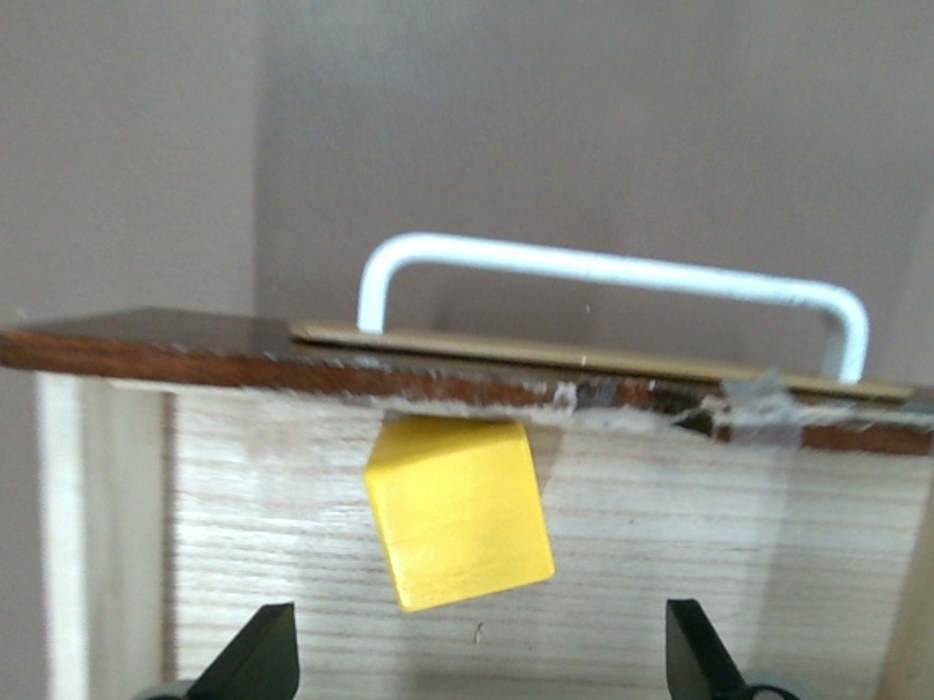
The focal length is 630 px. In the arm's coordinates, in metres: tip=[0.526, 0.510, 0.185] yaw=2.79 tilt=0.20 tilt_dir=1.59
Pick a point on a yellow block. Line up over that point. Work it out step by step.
Yellow block: at (462, 511)
Where the gripper would land: (479, 557)
Error right in the picture ≈ -0.005 m
Error up in the picture ≈ 0.015 m
Picture right, in the arm's axes = (cos(yaw), sin(yaw)) = (cos(2.79), sin(2.79)) = (-0.939, 0.344)
Picture up, in the arm's axes = (-sin(yaw), cos(yaw)) = (-0.344, -0.939)
Move = error right * picture right + error up * picture up = -0.005 * (-0.939, 0.344) + 0.015 * (-0.344, -0.939) = (0.000, -0.016) m
Target = tip + move = (0.526, 0.510) + (0.000, -0.016) = (0.526, 0.494) m
Length of the move = sqrt(0.000^2 + (-0.016)^2) = 0.016 m
Lined up to begin with (within 0.02 m)? 0.016 < 0.02, so yes
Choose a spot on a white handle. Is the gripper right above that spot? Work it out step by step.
White handle: at (618, 271)
Where the gripper would land: (479, 557)
Error right in the picture ≈ 0.045 m
Error up in the picture ≈ 0.081 m
Picture right, in the arm's axes = (cos(yaw), sin(yaw)) = (cos(2.79), sin(2.79)) = (-0.939, 0.344)
Picture up, in the arm's axes = (-sin(yaw), cos(yaw)) = (-0.344, -0.939)
Move = error right * picture right + error up * picture up = 0.045 * (-0.939, 0.344) + 0.081 * (-0.344, -0.939) = (-0.070, -0.061) m
Target = tip + move = (0.526, 0.510) + (-0.070, -0.061) = (0.456, 0.449) m
Length of the move = sqrt((-0.070)^2 + (-0.061)^2) = 0.093 m
Lined up (within 0.02 m)? 0.093 >= 0.02, so no
